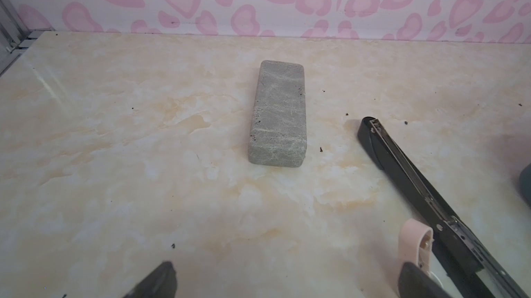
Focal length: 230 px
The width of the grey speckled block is 6.4 centimeters.
